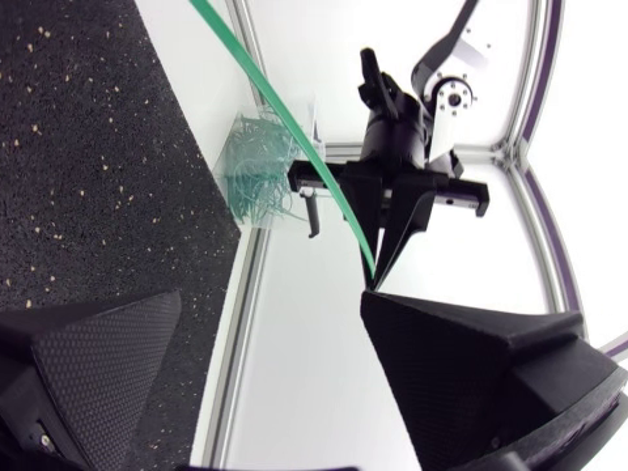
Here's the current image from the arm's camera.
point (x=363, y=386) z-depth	53 cm.
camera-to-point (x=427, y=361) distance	7 cm.
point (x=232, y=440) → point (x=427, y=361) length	58 cm.
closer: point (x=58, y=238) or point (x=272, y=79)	Point (x=58, y=238).
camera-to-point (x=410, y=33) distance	56 cm.
